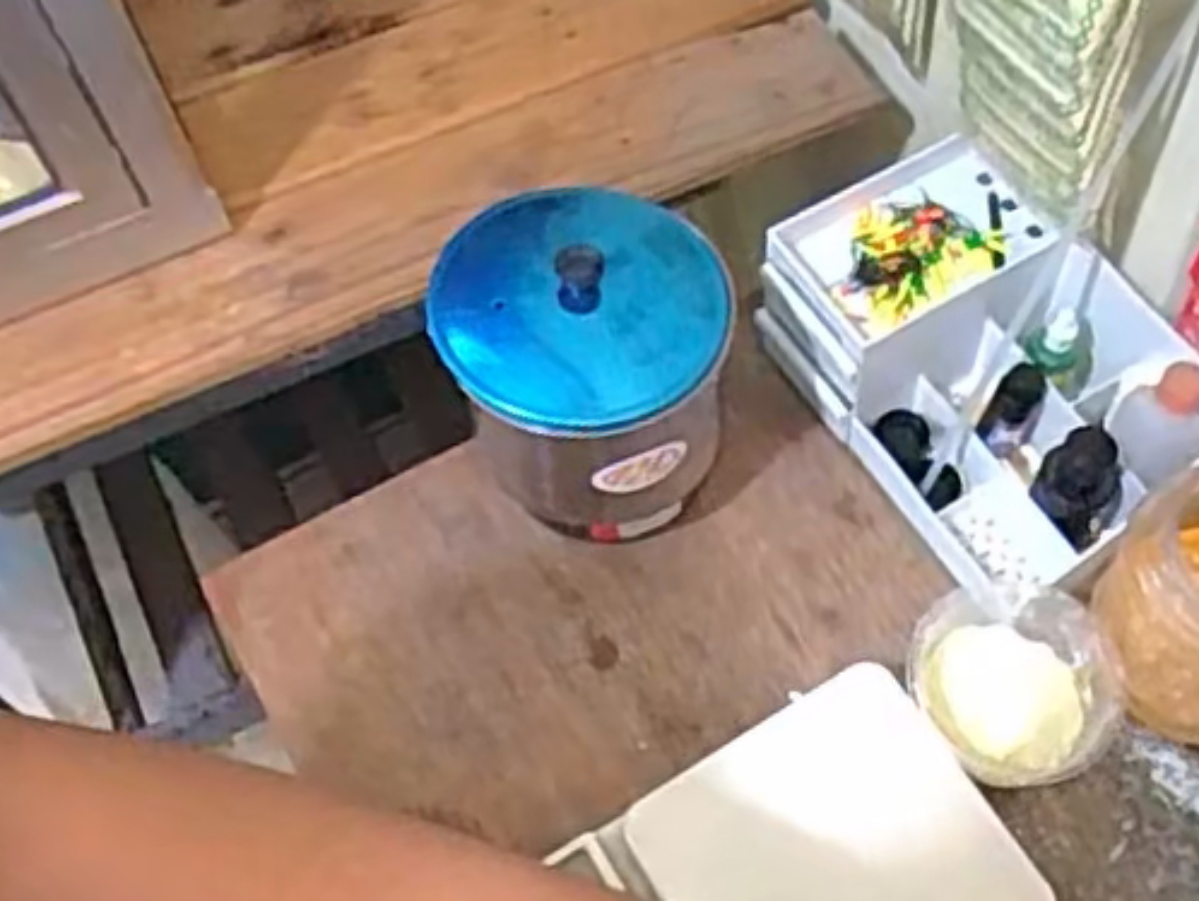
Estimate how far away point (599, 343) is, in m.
0.66
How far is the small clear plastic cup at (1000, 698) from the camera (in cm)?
71.1
